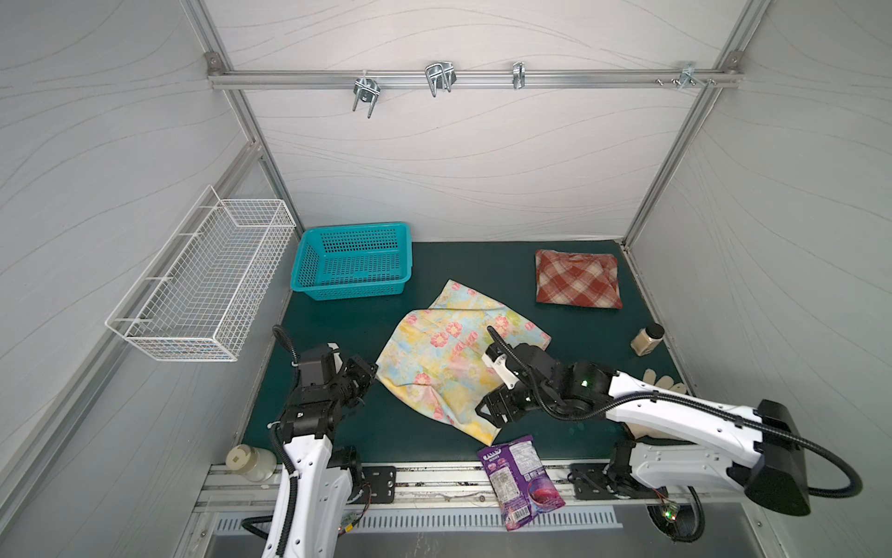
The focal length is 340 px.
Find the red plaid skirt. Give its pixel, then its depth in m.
(579, 278), 1.103 m
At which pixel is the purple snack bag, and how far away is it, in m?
(523, 487), 0.725 m
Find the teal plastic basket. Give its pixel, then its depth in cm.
(371, 260), 118.8 cm
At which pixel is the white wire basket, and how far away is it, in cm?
(204, 293), 70.1 cm
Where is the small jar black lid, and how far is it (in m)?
(649, 338), 0.903 m
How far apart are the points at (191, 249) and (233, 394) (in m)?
0.390
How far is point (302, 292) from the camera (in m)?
1.013
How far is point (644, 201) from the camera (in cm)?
113.9
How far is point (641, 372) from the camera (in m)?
0.926
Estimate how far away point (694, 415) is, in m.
0.460
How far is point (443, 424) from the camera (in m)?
0.834
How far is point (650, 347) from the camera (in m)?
0.928
